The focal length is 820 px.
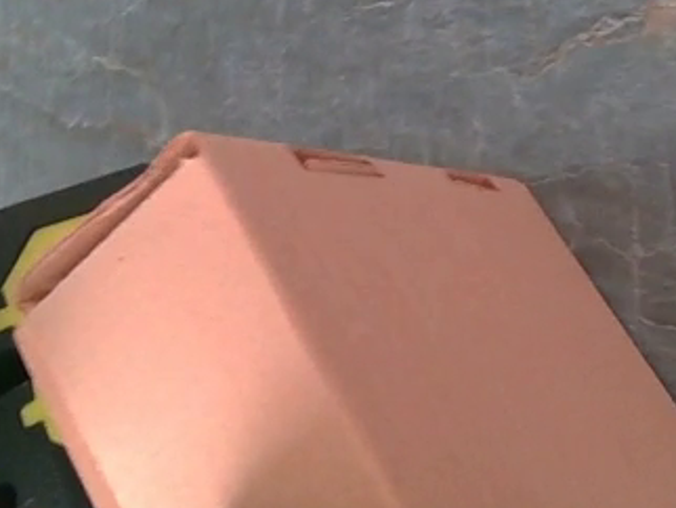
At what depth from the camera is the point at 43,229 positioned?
0.151m

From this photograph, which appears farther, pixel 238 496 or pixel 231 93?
pixel 231 93

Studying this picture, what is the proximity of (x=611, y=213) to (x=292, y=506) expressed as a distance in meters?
0.103

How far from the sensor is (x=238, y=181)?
0.104 metres

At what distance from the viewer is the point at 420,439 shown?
0.319ft

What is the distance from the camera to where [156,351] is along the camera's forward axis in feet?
0.347

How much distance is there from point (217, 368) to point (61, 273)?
0.029 m

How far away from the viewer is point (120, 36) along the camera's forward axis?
0.262 meters

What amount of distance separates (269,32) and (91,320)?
131mm

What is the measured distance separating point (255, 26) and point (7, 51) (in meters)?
0.121

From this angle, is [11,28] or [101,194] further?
[11,28]

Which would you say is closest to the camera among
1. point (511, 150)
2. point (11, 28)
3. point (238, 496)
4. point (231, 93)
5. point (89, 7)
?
point (238, 496)

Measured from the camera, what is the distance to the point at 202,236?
0.102 meters

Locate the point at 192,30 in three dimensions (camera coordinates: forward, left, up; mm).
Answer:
(241, 41, 64)

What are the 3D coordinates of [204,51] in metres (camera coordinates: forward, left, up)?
(0.239, 0.037, 0.058)

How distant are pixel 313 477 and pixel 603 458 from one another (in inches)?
2.17

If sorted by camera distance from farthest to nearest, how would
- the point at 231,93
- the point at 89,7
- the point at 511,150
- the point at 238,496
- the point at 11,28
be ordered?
1. the point at 11,28
2. the point at 89,7
3. the point at 231,93
4. the point at 511,150
5. the point at 238,496

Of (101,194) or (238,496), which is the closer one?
(238,496)

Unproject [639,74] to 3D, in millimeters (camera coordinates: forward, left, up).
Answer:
(161, -61, 36)

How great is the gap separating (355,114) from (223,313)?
11.7cm

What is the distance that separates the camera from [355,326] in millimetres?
102

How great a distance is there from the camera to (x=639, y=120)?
16.2 cm

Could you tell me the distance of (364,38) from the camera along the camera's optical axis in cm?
20.3
